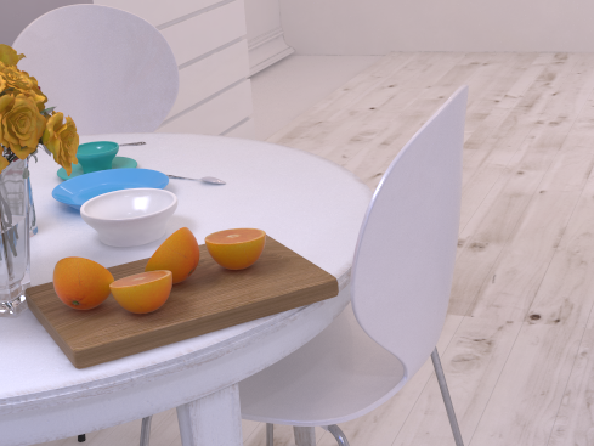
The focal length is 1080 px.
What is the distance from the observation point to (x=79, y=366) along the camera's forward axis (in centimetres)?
122

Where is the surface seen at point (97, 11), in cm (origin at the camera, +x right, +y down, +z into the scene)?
(-48, -50, 256)

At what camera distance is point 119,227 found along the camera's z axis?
155 cm

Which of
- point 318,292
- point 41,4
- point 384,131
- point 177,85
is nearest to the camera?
point 318,292

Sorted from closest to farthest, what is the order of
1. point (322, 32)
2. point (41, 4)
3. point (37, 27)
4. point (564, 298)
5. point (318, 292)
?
1. point (318, 292)
2. point (37, 27)
3. point (564, 298)
4. point (41, 4)
5. point (322, 32)

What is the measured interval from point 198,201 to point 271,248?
32 cm

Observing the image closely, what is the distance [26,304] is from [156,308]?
0.71 ft

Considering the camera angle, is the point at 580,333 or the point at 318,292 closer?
the point at 318,292

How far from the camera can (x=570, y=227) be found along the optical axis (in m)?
3.28

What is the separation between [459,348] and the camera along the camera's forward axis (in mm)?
2581

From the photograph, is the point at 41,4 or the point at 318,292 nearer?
the point at 318,292

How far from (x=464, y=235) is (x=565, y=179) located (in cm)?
62

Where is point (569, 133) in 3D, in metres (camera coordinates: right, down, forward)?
(1.06, -0.35, 4.24)

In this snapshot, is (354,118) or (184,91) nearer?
(184,91)

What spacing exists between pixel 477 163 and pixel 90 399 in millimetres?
2900

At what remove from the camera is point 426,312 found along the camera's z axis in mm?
1503

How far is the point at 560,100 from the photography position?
4.73m

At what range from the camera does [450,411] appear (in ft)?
6.18

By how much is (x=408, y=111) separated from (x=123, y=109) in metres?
2.31

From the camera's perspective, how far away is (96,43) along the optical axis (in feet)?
8.43

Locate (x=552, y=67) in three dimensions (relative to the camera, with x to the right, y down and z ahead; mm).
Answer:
(1256, -766, 5344)

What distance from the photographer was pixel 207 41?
3.81 m

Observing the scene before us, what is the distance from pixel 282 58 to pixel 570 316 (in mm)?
3711
